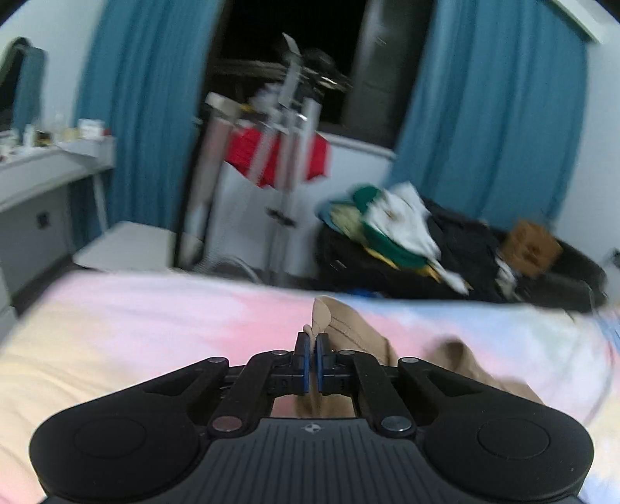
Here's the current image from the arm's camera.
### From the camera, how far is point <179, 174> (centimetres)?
133 centimetres

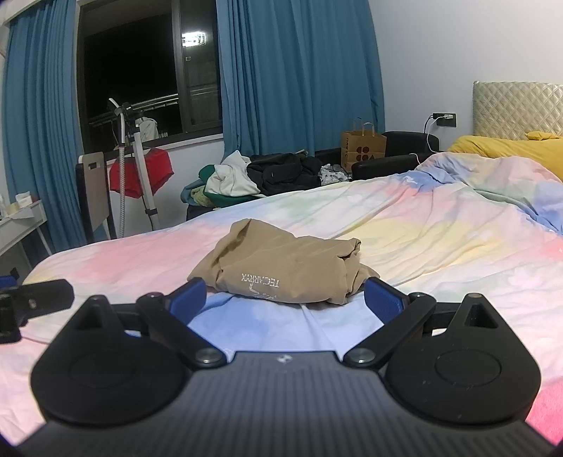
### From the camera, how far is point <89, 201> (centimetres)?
92 centimetres

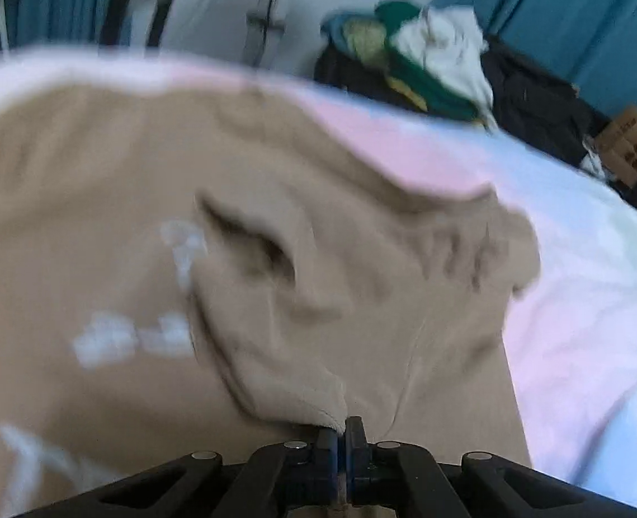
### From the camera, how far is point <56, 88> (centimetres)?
24 centimetres

